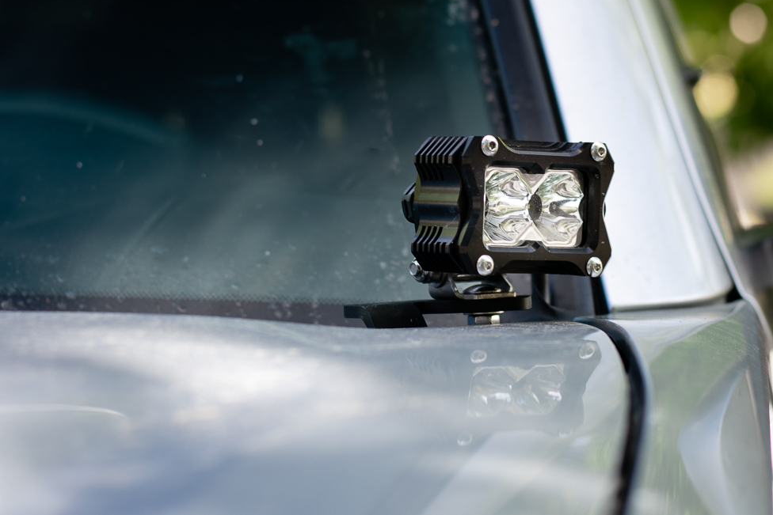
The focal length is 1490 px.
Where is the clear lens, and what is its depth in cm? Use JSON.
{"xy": [532, 208], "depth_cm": 90.1}
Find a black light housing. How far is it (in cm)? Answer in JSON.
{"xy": [508, 206], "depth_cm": 88.6}
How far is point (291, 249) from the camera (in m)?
0.99
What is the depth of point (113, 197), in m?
1.00
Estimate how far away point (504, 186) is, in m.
0.88
